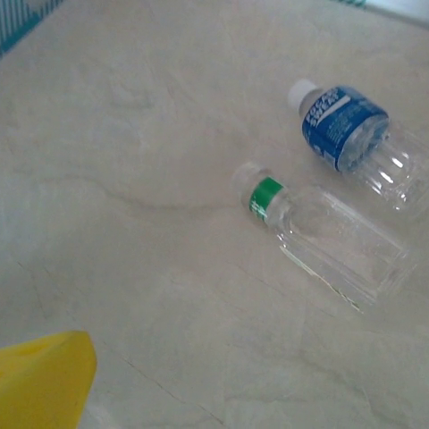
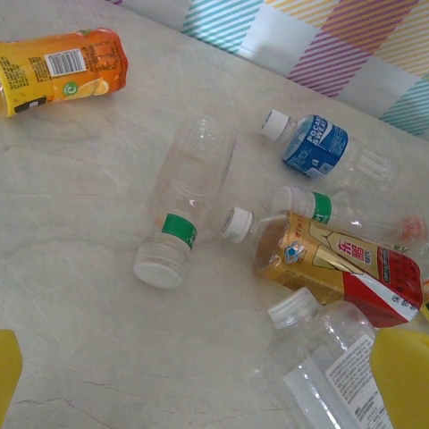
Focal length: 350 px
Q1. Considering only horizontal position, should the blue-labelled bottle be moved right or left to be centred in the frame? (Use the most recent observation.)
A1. left

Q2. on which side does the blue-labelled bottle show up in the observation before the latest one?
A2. right

